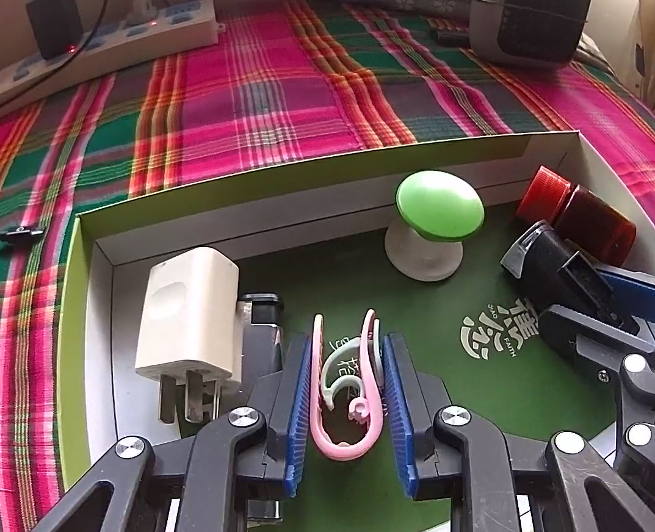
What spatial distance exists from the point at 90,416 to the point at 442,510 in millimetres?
119

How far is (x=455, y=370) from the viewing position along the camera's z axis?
0.426 feet

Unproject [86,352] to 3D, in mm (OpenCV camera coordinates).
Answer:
(-84, 31, 109)

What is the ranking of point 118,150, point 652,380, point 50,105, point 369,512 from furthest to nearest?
1. point 50,105
2. point 118,150
3. point 369,512
4. point 652,380

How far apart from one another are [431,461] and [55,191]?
0.755ft

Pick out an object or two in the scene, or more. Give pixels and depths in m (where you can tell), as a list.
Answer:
- white power strip (101, 47): 0.242 m
- green-topped knob (437, 224): 0.127 m
- black charger (54, 16)
- pink clip (345, 419)
- grey heater-like appliance (531, 1): 0.216 m
- pink-and-green plaid cloth (254, 108): 0.216 m

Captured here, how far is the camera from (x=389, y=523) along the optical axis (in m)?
0.100

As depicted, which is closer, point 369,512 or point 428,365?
point 369,512

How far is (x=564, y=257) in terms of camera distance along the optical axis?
13.0cm

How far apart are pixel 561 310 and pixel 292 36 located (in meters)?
0.300

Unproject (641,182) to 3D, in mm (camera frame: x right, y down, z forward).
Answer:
(230, -58, 201)

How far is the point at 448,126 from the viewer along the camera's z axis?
214 millimetres

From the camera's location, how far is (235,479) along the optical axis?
65 mm

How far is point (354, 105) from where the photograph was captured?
22.2cm

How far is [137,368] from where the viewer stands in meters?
0.107

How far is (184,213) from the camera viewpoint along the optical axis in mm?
138

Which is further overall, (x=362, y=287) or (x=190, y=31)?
(x=190, y=31)
